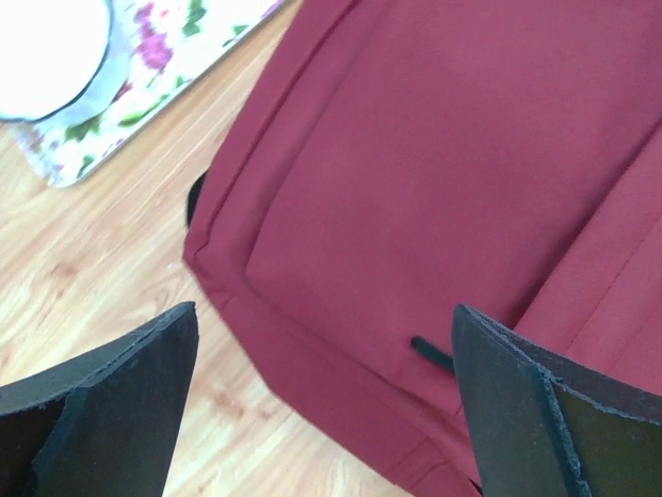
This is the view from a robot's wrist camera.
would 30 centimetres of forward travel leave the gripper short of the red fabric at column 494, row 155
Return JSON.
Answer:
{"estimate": false}
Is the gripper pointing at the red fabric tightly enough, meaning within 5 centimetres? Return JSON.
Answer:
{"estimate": false}
